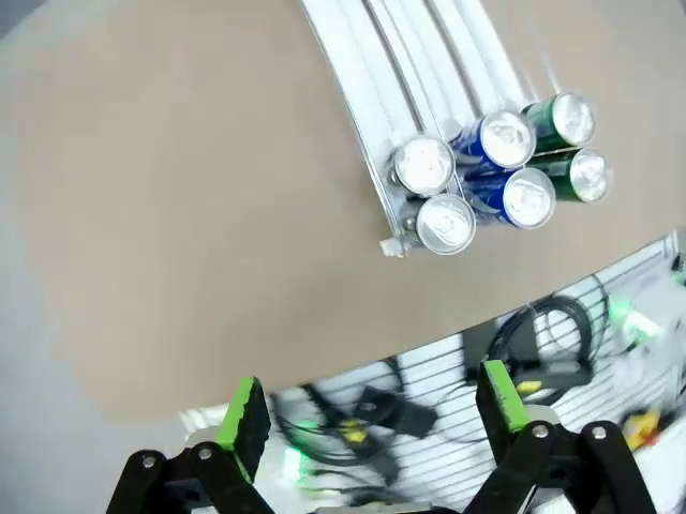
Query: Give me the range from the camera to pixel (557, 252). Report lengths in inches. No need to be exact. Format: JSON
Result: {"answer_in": 18}
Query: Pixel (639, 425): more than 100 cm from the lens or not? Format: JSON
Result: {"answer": false}
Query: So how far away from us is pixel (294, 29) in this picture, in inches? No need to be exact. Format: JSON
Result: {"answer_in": 16}
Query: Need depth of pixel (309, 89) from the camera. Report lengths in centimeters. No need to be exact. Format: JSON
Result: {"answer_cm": 42}
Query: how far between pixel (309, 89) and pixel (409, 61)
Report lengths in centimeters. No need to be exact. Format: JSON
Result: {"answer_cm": 12}
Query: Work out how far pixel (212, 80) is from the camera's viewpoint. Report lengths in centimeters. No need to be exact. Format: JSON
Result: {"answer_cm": 42}
